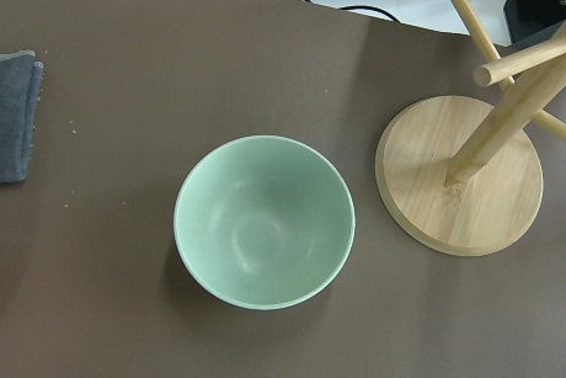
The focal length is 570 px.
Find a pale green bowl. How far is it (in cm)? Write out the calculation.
Location: (263, 219)
Edge pixels: (174, 222), (354, 222)
Span in the image = 354 - 174 = 180 px
Actual span: about 13.4 cm
Depth = focal length * actual span / span in the image = 570 * 13.4 / 180 = 42.4 cm
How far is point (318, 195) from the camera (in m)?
0.46
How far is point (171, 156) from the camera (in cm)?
49.7
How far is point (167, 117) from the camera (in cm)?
51.1
